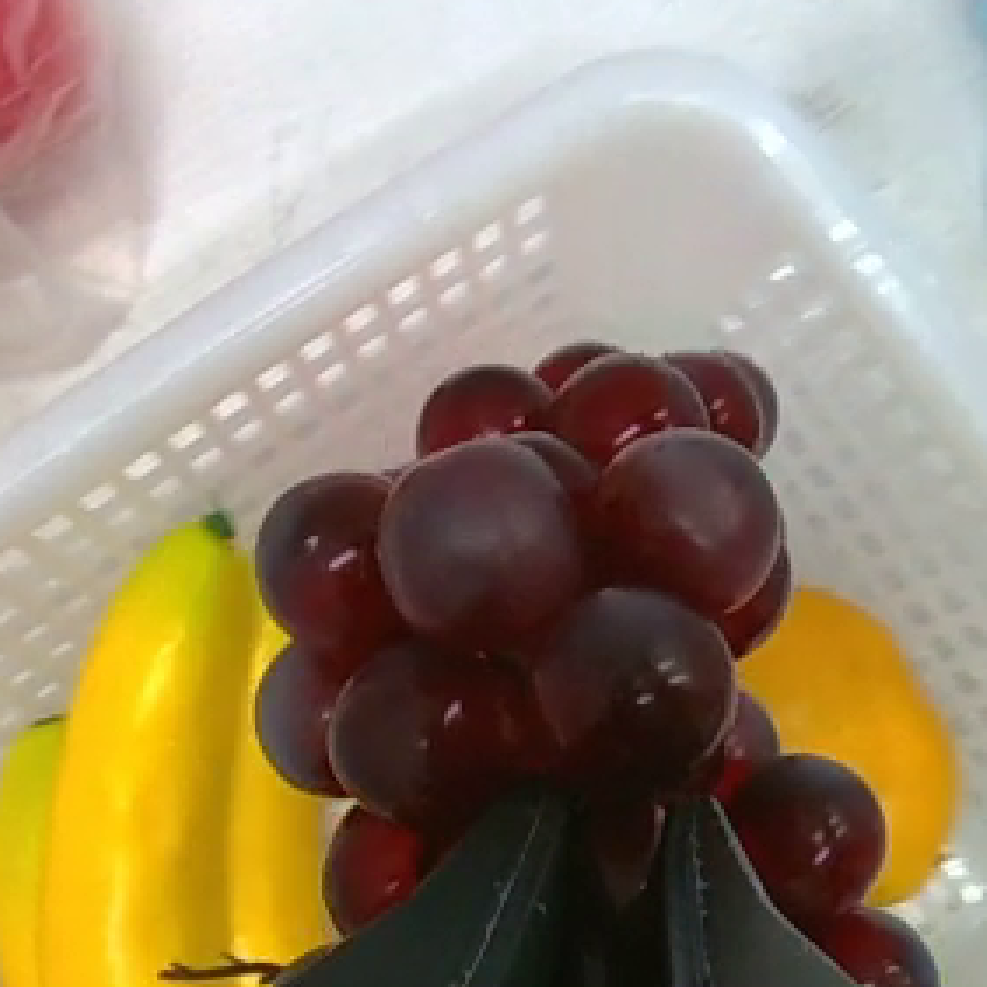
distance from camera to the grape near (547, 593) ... 13.7 cm
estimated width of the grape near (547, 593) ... 2.1 cm
